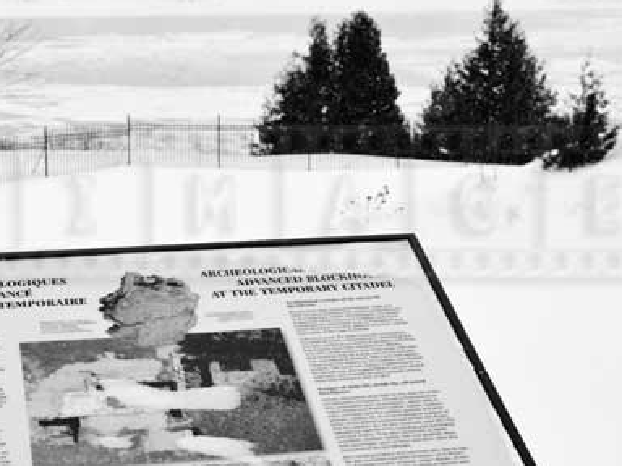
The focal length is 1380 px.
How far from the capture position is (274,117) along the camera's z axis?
31.0m

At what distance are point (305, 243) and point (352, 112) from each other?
82.3 feet

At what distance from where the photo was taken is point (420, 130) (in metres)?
29.5

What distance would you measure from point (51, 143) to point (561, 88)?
17.0 m

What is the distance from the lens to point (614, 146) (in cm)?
1593

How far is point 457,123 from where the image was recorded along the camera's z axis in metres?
31.0

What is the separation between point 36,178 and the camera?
50.6 feet

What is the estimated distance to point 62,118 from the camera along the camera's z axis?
94.7 ft

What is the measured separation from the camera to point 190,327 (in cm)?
498

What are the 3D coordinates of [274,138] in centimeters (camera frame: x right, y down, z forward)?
(-73, -191, 2766)

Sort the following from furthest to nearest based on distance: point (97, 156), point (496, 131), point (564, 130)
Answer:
1. point (496, 131)
2. point (97, 156)
3. point (564, 130)

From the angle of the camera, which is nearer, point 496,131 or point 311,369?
point 311,369

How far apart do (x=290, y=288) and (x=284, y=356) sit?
43 cm

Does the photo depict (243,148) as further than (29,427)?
Yes

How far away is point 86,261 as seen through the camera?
530cm

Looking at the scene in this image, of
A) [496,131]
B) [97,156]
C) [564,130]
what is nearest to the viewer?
[564,130]

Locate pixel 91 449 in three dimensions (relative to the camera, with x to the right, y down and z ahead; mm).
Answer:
(-711, 701, 4462)

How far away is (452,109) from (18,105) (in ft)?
33.8

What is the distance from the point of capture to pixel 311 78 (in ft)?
102

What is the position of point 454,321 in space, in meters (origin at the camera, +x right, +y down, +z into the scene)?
(0.54, 0.33, 5.19)

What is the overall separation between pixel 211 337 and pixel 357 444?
0.68 m

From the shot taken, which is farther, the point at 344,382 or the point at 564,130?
the point at 564,130

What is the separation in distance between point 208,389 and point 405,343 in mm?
802
